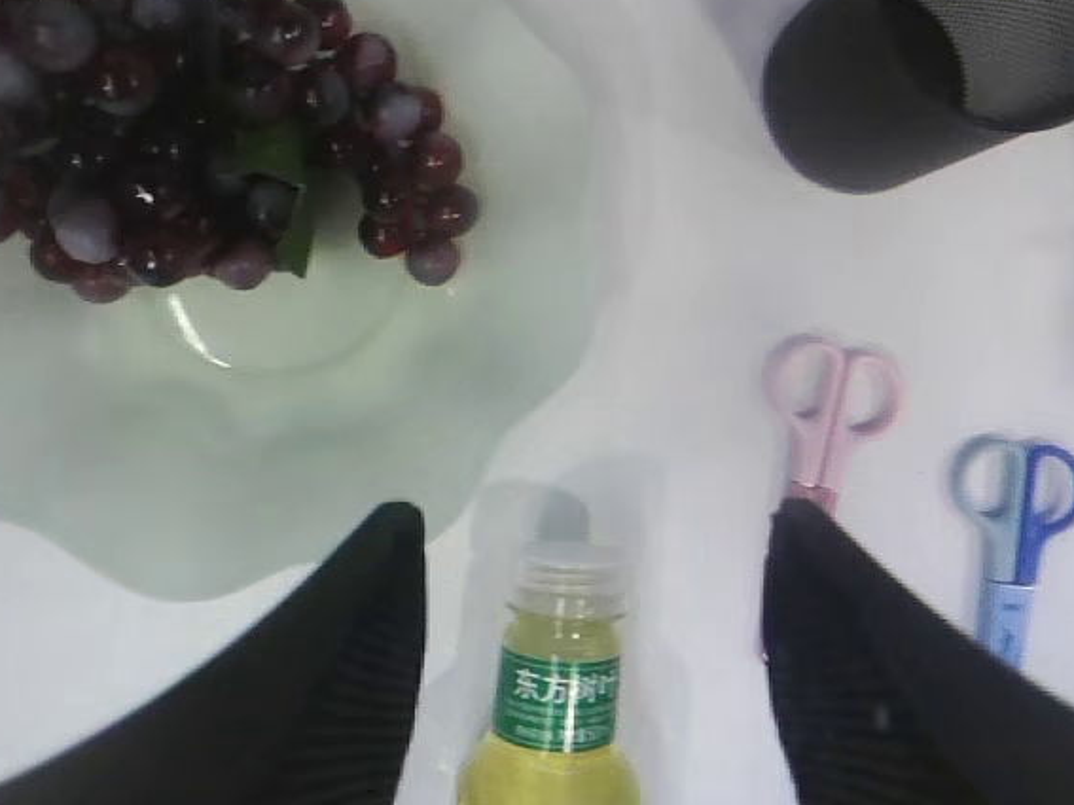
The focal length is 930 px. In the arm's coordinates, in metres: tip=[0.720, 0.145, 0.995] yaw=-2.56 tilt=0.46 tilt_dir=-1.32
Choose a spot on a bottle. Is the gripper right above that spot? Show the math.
Bottle: pixel (548, 752)
Going straight down, the gripper lands at: (502, 455)
Offset right in the image ≈ 0.015 m
Offset up in the image ≈ -0.090 m
Image right, in the arm's axes = (cos(yaw), sin(yaw)) = (cos(-2.56), sin(-2.56)) = (-0.836, -0.549)
Image up, in the arm's axes = (-sin(yaw), cos(yaw)) = (0.549, -0.836)
Move = offset right × image right + offset up × image up = 0.015 × (-0.836, -0.549) + (-0.090) × (0.549, -0.836) = (-0.062, 0.067) m
New position = tip + move = (0.720, 0.145) + (-0.062, 0.067) = (0.658, 0.212) m
Length of the move = √((-0.062)² + 0.067²) = 0.091 m
Lined up (within 0.02 m)? 0.091 ≥ 0.02, so no
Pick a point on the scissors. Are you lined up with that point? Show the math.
Scissors: pixel (1020, 521)
Going straight down, the gripper lands at: (502, 455)
Offset right in the image ≈ 0.203 m
Offset up in the image ≈ -0.029 m
Image right, in the arm's axes = (cos(yaw), sin(yaw)) = (cos(-2.56), sin(-2.56)) = (-0.836, -0.549)
Image up, in the arm's axes = (-sin(yaw), cos(yaw)) = (0.549, -0.836)
Move = offset right × image right + offset up × image up = 0.203 × (-0.836, -0.549) + (-0.029) × (0.549, -0.836) = (-0.186, -0.087) m
New position = tip + move = (0.720, 0.145) + (-0.186, -0.087) = (0.534, 0.058) m
Length of the move = √((-0.186)² + (-0.087)²) = 0.205 m
Lined up (within 0.02 m)? 0.205 ≥ 0.02, so no
